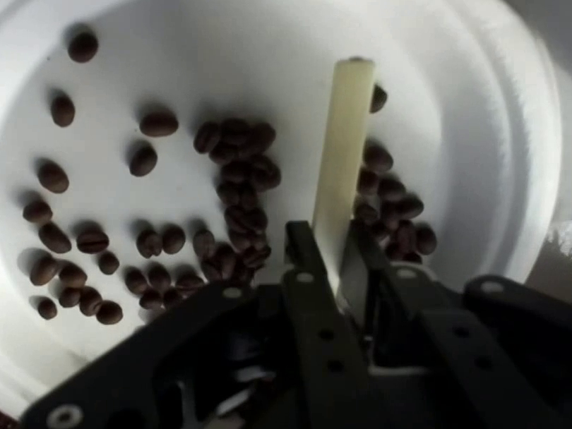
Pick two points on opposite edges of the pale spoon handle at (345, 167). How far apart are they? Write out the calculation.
True size ~ 1.1 cm
Edges: (321, 164), (359, 170)
Size in pixels = sqrt((359 - 321)**2 + (170 - 164)**2) = 38 px
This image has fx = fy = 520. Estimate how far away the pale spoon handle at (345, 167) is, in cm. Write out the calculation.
Distance = focal length * true size / size in pixels = 520 * 1.1 / 38 = 15.1 cm
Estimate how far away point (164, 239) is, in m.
0.188
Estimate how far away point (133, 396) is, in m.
0.089
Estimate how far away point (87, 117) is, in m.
0.165
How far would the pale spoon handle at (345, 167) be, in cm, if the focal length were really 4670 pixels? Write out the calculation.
Distance = focal length * true size / size in pixels = 4670 * 1.1 / 38 = 135.2 cm
